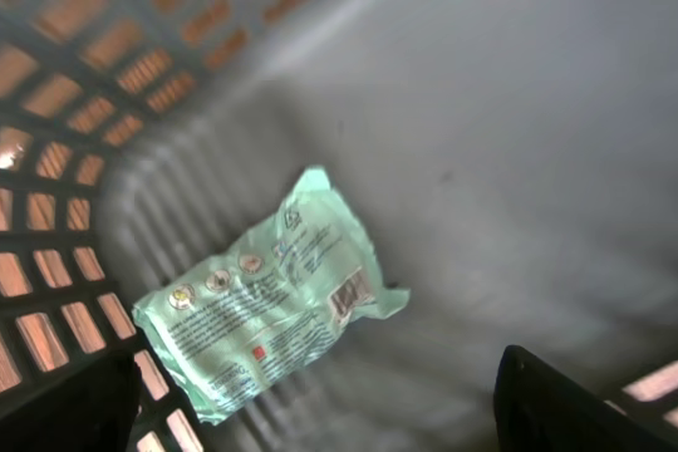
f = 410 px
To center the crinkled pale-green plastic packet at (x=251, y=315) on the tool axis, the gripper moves 0.02 meters left and 0.05 meters down.
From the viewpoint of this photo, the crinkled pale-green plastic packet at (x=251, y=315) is 0.20 meters away.
